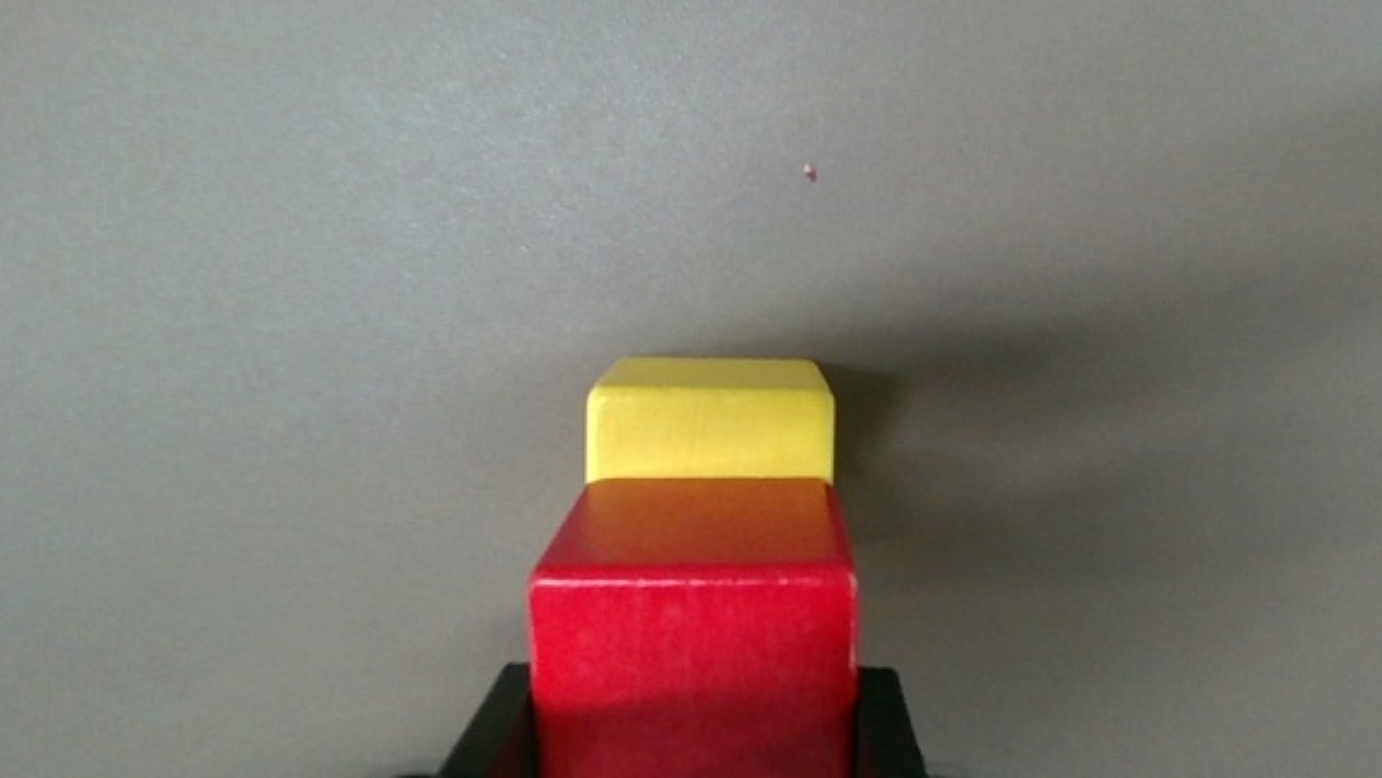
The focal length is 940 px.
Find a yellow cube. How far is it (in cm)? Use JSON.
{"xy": [709, 424], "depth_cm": 17.9}
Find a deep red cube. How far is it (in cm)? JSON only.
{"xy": [694, 670], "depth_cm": 13.7}
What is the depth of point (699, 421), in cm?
17.9
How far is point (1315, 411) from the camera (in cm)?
23.2
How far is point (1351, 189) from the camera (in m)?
0.224
